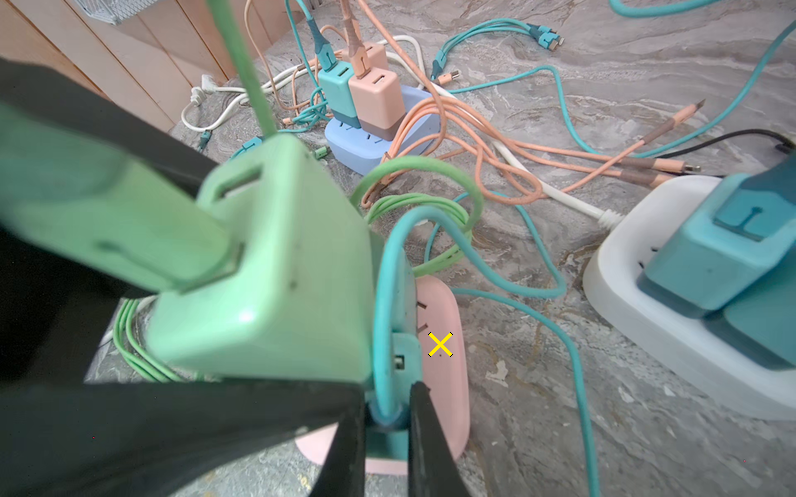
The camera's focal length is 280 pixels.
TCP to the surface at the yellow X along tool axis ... 3.8 cm
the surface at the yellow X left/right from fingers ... 3.1 cm to the right
